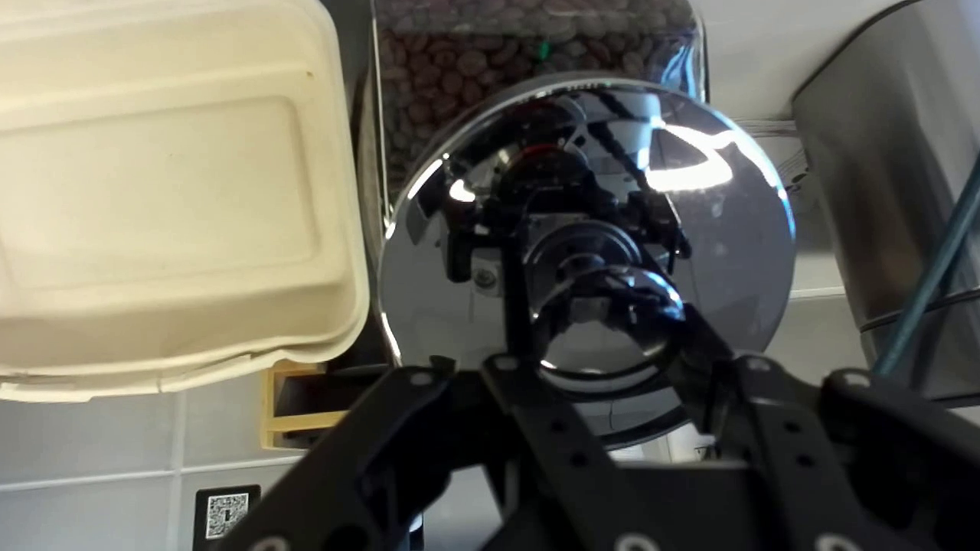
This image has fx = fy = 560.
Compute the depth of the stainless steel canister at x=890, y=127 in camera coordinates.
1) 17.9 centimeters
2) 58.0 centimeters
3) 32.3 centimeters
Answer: 3
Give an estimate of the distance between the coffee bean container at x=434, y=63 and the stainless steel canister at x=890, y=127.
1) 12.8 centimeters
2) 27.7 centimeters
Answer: 2
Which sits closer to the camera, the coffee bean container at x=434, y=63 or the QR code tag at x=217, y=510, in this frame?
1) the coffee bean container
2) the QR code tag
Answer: 1
